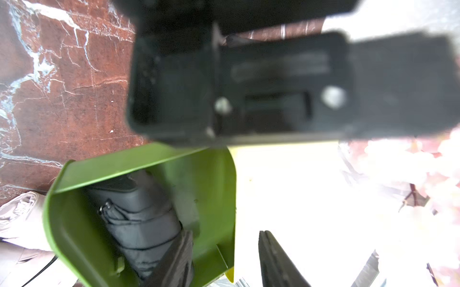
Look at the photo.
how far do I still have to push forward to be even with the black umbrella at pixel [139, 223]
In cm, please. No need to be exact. 2cm
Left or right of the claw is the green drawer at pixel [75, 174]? Left
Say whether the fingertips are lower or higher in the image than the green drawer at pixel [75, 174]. Lower
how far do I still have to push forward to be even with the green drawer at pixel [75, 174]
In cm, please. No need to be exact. 2cm
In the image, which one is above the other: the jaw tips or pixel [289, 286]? The jaw tips
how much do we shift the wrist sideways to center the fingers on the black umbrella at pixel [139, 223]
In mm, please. 66mm left
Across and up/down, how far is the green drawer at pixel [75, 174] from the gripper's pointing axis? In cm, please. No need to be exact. 9cm left, 3cm up
